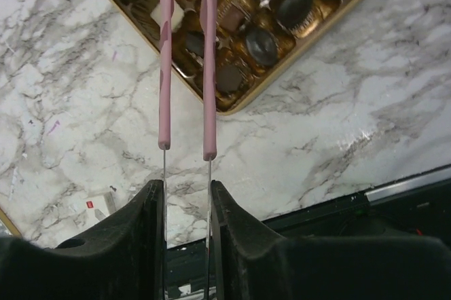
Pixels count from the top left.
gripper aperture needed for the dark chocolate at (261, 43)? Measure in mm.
23 mm
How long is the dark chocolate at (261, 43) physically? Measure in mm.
34 mm
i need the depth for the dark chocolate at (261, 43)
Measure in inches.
9.6 in
